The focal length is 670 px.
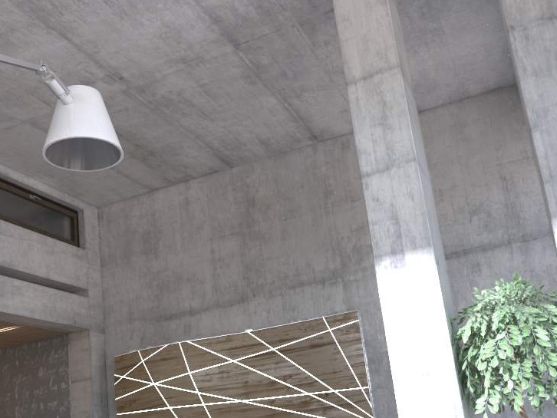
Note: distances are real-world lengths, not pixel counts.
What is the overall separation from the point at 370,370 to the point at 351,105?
152 inches

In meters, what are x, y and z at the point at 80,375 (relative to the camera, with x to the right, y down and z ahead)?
(-2.68, 2.24, 8.93)

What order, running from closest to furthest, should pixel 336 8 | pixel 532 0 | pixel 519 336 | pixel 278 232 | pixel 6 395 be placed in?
pixel 519 336, pixel 532 0, pixel 336 8, pixel 278 232, pixel 6 395

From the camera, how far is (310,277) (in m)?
8.38

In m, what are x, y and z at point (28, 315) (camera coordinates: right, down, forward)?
(-3.02, 1.29, 8.11)

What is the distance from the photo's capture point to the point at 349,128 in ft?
28.3

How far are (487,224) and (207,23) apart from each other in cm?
379

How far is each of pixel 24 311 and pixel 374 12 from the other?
18.0 feet

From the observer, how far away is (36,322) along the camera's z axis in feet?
27.6

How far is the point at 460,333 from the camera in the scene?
4.26 m

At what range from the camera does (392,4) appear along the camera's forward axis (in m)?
5.28

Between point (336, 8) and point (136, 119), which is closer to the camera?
point (336, 8)

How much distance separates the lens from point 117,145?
12.8 feet

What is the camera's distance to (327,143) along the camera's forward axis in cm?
883

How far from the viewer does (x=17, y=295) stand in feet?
26.4

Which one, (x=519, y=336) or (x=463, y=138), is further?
(x=463, y=138)

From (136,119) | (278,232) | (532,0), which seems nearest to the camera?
(532,0)

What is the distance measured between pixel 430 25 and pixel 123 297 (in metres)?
5.40

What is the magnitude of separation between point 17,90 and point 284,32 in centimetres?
275

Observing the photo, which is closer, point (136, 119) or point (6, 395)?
point (136, 119)

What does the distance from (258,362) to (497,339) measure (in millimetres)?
4658

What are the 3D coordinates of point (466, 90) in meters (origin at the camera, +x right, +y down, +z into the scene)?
(2.21, -1.38, 8.07)

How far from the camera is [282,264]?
28.1 feet
